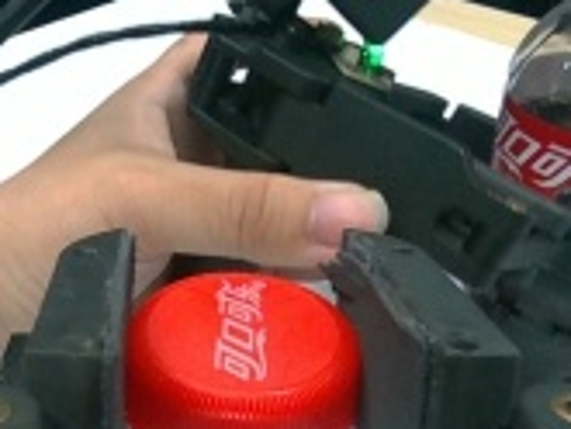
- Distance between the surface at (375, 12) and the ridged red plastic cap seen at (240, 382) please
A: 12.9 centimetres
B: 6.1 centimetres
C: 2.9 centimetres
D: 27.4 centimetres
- A
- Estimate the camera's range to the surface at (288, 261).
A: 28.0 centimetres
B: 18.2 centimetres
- B
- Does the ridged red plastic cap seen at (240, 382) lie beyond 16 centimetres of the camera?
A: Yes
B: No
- B
